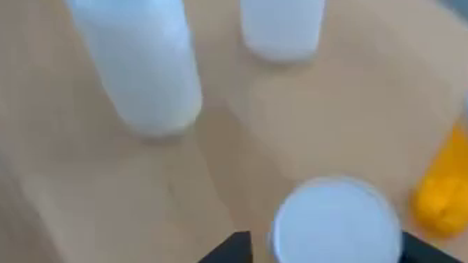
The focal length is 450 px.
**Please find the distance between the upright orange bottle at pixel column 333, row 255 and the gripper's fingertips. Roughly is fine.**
~2 cm

